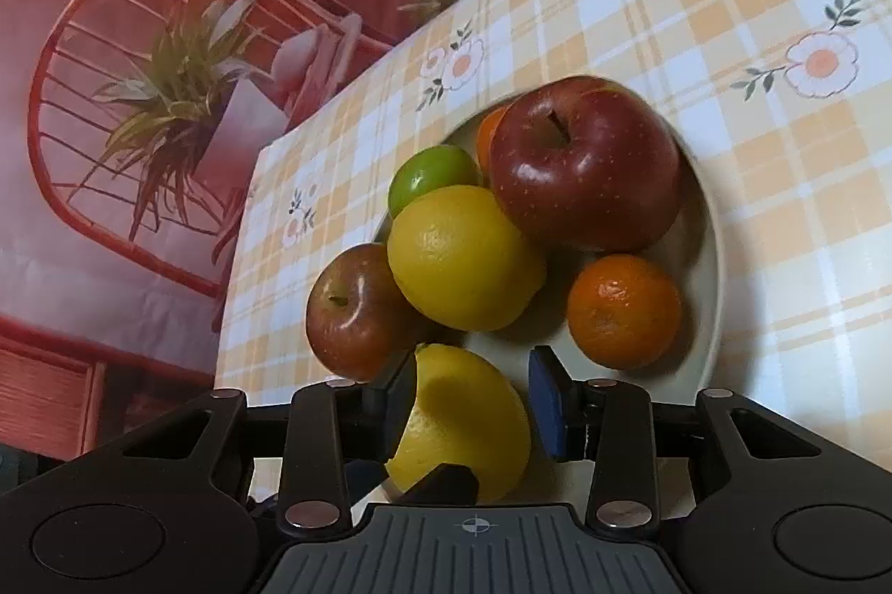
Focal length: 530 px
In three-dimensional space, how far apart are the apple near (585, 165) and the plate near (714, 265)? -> approx. 2.0 in
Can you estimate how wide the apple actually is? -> approx. 2.6 in
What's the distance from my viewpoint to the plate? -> approx. 5.9 in
